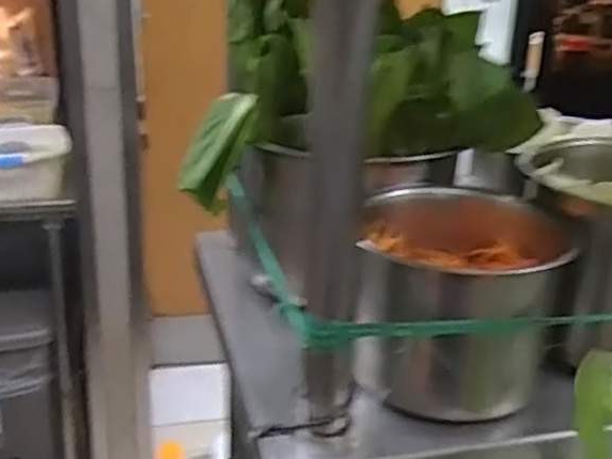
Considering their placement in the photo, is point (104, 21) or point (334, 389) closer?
point (334, 389)

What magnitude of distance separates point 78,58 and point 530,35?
1588mm

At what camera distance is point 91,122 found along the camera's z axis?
1.65 m

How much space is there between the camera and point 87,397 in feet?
6.19

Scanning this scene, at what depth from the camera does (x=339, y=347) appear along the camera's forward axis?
350 mm

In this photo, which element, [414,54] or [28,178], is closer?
[414,54]

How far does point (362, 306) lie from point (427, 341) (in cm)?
3.9

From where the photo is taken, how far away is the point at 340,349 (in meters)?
0.35

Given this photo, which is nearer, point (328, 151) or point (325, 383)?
point (328, 151)

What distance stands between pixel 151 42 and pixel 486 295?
70.53 inches

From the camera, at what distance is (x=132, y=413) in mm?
1963

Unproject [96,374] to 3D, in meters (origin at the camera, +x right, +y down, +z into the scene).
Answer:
(-0.541, 0.374, 1.875)

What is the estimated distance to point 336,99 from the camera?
0.31 m

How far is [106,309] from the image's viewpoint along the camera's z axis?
1.76 m

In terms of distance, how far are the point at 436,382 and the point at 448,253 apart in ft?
0.28

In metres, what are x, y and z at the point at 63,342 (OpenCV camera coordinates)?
(-0.621, 0.289, 1.857)

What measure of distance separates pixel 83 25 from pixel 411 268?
4.586 ft

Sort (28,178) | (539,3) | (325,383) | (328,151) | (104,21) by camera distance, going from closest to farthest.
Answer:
(328,151), (325,383), (104,21), (28,178), (539,3)

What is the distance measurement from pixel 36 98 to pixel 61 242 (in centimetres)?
80.3

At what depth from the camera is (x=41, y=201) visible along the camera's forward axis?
6.050 ft

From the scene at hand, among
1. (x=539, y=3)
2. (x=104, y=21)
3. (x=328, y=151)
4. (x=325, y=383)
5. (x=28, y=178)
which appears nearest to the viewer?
(x=328, y=151)

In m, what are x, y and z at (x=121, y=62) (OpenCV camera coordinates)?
(-0.418, -0.378, 1.644)

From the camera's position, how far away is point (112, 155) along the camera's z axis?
66.39 inches
